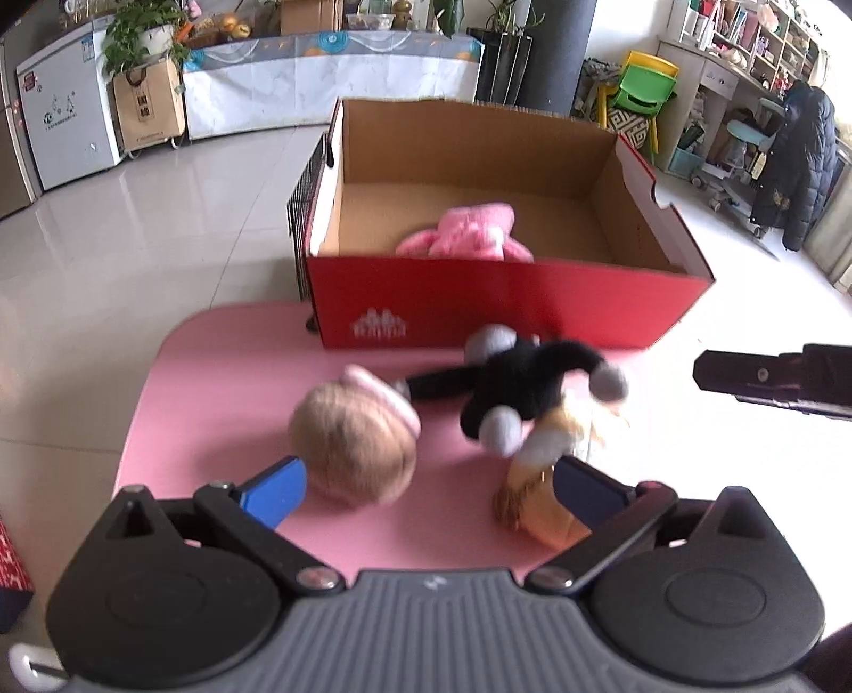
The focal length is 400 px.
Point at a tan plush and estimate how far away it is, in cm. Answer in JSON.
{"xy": [352, 443], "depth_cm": 20.8}
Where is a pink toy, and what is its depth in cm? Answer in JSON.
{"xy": [469, 235], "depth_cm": 33.2}
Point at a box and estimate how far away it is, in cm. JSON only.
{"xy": [511, 312], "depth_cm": 29.1}
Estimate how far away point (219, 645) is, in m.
0.040
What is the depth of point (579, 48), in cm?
116.5
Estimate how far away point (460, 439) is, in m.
0.286
